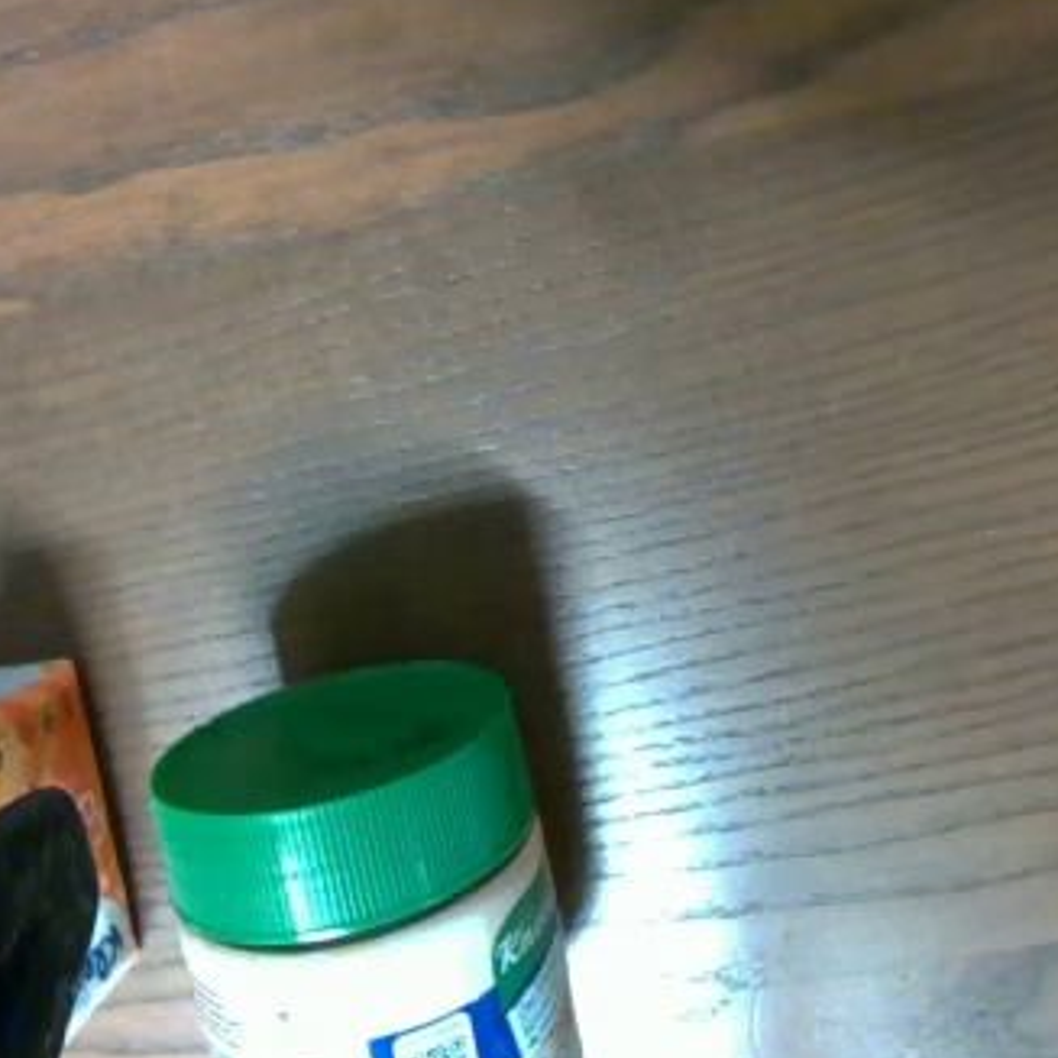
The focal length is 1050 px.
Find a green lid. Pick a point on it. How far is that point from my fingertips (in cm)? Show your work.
Where the fingertips would meet: pixel (596, 872), depth ≈ 9.5 cm
Green lid: pixel (344, 804), depth ≈ 16.2 cm
Ahead = object depth − fingertip depth = 16.2 − 9.5 = 6.7 cm
Right of the fingertips ≈ -3.9 cm
Down from the fingertips ≈ 1.4 cm
Distance = √(ahead² + right² + down²) = √(6.7² + (-3.9)² + 1.4²) = 7.9 cm
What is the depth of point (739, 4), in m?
0.195
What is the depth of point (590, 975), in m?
0.234
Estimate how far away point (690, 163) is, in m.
0.201
